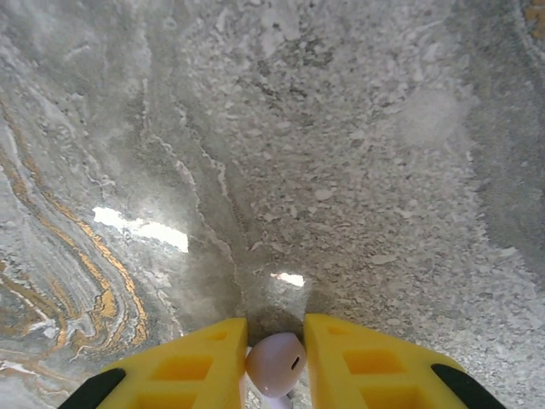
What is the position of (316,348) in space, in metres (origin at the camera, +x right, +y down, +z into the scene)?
(0.009, 0.032, 0.074)

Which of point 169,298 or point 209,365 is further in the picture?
point 169,298

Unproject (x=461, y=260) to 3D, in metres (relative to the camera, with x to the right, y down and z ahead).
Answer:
(0.046, 0.014, 0.081)

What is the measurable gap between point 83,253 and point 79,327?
0.089ft

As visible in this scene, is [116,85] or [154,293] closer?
[116,85]

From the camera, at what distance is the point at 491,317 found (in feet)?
0.286

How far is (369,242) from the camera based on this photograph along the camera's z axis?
3.17 inches

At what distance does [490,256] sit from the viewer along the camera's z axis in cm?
8.0

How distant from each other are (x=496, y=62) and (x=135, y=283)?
98mm

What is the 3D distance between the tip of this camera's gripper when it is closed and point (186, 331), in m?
0.026

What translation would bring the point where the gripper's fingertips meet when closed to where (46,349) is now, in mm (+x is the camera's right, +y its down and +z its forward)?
(-72, 10, 9)

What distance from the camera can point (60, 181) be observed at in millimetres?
79

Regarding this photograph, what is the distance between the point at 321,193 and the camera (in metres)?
0.076

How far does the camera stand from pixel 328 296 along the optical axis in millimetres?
88

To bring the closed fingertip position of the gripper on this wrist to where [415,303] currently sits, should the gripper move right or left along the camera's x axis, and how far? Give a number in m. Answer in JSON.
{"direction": "right", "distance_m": 0.036}

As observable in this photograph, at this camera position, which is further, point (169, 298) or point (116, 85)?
point (169, 298)

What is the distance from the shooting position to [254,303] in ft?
0.296

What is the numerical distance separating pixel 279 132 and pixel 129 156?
0.114ft

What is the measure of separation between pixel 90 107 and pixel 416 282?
0.087m

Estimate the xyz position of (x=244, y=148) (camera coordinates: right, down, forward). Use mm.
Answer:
(-6, -12, 73)

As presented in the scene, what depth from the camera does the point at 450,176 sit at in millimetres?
73

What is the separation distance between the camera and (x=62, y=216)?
83mm

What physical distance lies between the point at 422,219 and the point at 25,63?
0.093 metres
